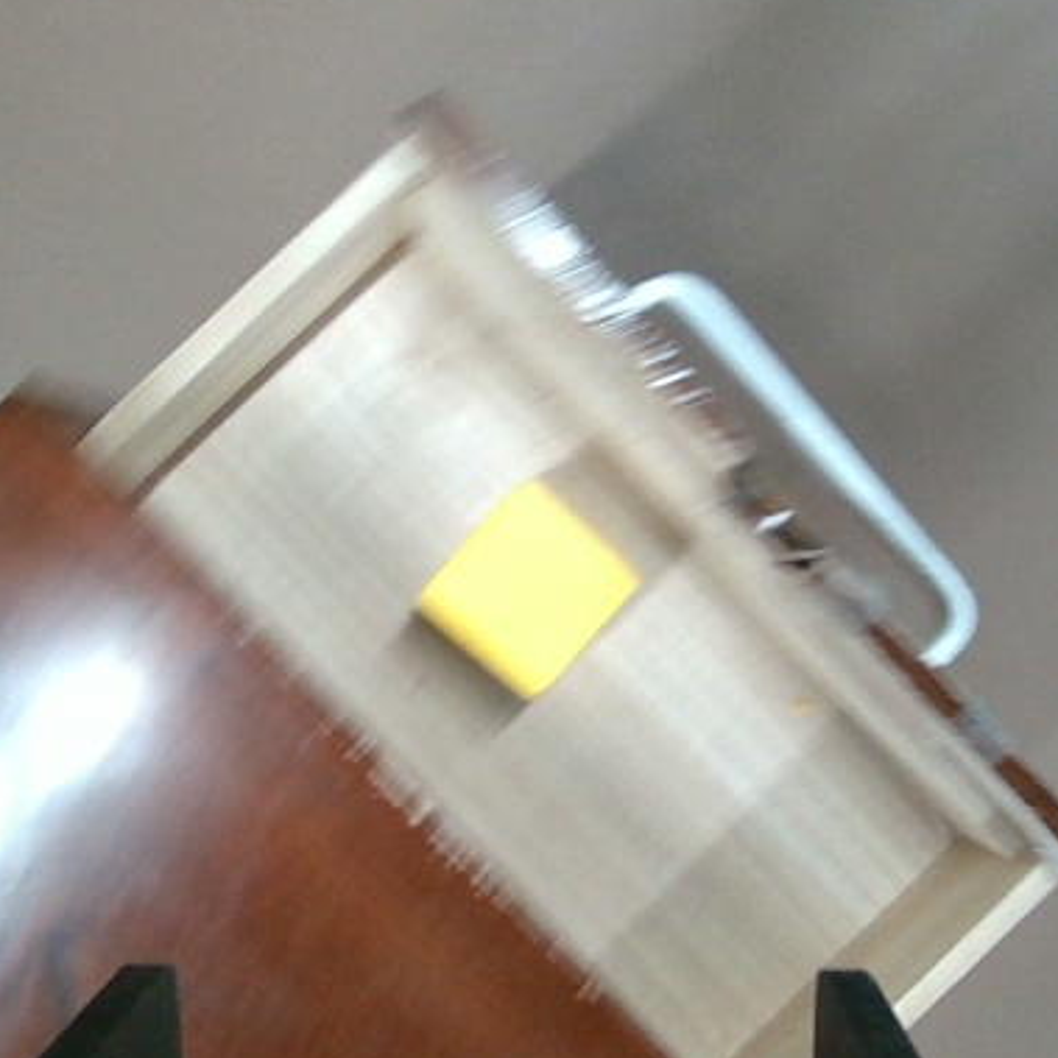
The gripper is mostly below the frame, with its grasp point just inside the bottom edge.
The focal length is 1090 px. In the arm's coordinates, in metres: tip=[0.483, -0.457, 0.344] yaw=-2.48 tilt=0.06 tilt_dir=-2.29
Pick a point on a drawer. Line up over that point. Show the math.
Drawer: pixel (743, 799)
Going straight down, the gripper lands at: (501, 731)
Error right in the image ≈ 0.094 m
Error up in the image ≈ -0.031 m
Image right, in the arm's axes = (cos(yaw), sin(yaw)) = (cos(-2.48), sin(-2.48)) = (-0.789, -0.614)
Image up, in the arm's axes = (-sin(yaw), cos(yaw)) = (0.614, -0.789)
Move = error right * image right + error up * image up = 0.094 * (-0.789, -0.614) + (-0.031) * (0.614, -0.789) = (-0.093, -0.033) m
New position = tip + move = (0.483, -0.457) + (-0.093, -0.033) = (0.390, -0.490) m
Length of the move = sqrt((-0.093)^2 + (-0.033)^2) = 0.099 m
Lined up before moving (within 0.02 m)? 0.099 >= 0.02, so no
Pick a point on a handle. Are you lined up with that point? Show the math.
Handle: pixel (702, 305)
Going straight down, the gripper lands at: (501, 731)
Error right in the image ≈ 0.072 m
Error up in the image ≈ 0.152 m
Image right, in the arm's axes = (cos(yaw), sin(yaw)) = (cos(-2.48), sin(-2.48)) = (-0.789, -0.614)
Image up, in the arm's axes = (-sin(yaw), cos(yaw)) = (0.614, -0.789)
Move = error right * image right + error up * image up = 0.072 * (-0.789, -0.614) + 0.152 * (0.614, -0.789) = (0.037, -0.164) m
New position = tip + move = (0.483, -0.457) + (0.037, -0.164) = (0.520, -0.621) m
Length of the move = sqrt(0.037^2 + (-0.164)^2) = 0.168 m
Lined up (within 0.02 m)? 0.168 >= 0.02, so no
